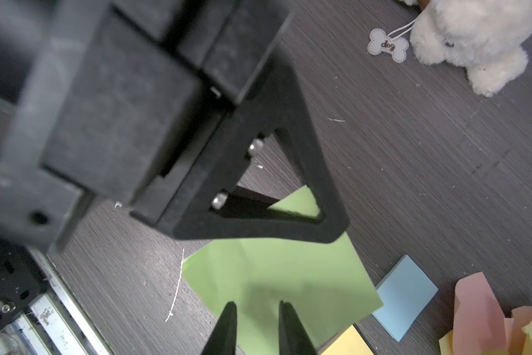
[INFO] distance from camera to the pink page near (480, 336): 23 cm
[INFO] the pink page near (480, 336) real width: 6 cm
